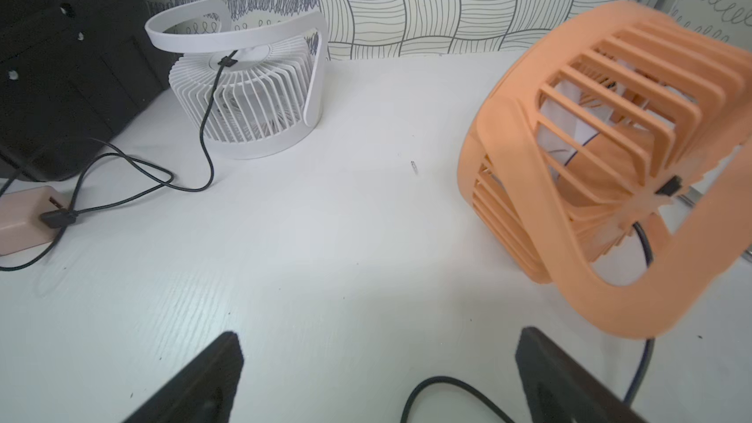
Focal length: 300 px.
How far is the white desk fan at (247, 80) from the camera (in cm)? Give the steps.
Actual size ≈ 13.6 cm
Edge pixels: (169, 73), (321, 87)
Apparent size = sqrt((321 - 169)^2 + (87 - 73)^2) = 153 px
Distance from the camera = focal length * actual size / apparent size = 300 * 13.6 / 153 = 26.7 cm
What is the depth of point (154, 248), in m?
0.227
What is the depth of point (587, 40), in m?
0.126
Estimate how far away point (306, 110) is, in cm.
28.6
